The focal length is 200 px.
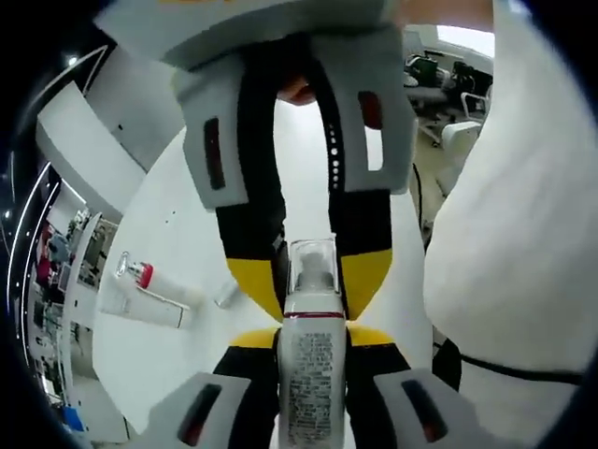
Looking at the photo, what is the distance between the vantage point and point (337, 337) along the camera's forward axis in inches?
3.16

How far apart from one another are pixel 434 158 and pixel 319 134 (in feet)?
4.196

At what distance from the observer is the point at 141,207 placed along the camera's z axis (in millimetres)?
615

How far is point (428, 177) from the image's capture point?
46.01 inches

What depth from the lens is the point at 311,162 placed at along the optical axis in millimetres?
407

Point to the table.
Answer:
(159, 365)

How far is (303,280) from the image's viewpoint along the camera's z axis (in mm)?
102

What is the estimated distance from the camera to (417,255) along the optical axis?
0.831 feet

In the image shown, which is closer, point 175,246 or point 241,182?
point 241,182

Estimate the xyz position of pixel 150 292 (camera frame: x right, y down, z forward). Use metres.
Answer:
(-0.241, 0.085, 0.224)

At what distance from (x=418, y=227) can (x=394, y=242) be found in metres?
0.048

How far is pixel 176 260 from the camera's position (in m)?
0.383

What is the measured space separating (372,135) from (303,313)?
441 millimetres

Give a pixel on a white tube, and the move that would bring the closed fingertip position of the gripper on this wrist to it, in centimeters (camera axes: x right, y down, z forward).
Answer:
(145, 292), offset (-24.7, 3.4, 9.4)

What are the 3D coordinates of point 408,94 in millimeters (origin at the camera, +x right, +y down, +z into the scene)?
(659, -935, 916)

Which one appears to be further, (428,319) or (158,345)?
(158,345)

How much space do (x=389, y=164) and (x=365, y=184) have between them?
13 millimetres

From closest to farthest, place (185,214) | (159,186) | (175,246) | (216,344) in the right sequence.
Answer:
1. (216,344)
2. (175,246)
3. (185,214)
4. (159,186)

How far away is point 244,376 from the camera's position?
61 millimetres
